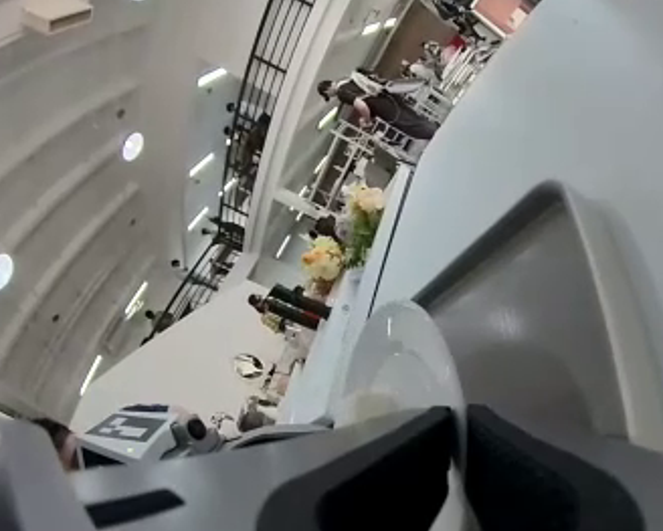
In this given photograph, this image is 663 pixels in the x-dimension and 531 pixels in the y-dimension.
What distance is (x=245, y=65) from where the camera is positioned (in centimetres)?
519.6

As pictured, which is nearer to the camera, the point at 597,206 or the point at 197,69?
the point at 597,206

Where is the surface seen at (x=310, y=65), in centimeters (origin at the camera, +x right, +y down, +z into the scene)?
(-56.8, -332.2, 483.4)

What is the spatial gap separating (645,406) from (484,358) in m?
0.12

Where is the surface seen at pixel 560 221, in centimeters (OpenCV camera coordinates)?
(14.3, -2.9, 15.5)

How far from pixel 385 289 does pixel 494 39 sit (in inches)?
150.56

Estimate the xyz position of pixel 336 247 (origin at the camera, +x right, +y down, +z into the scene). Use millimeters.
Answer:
(15, -60, 1041)

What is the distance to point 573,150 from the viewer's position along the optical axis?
0.582ft

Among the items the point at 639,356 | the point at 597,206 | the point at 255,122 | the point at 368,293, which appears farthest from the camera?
the point at 255,122

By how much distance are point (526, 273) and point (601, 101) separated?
16.4 cm

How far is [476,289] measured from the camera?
0.23m

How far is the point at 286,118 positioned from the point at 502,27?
4.15m

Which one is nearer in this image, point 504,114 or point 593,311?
point 593,311

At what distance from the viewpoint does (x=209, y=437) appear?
24.6 centimetres

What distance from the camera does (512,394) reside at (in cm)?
14.3

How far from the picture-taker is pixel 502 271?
0.20 m

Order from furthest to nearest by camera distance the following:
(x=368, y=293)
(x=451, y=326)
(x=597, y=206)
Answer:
(x=368, y=293) > (x=451, y=326) > (x=597, y=206)

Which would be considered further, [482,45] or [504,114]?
[482,45]

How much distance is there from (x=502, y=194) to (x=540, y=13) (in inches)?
22.37

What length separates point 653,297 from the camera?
7.8 centimetres

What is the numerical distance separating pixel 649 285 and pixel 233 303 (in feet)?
19.04

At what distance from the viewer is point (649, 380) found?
0.07m

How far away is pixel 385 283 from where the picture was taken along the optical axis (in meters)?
0.58
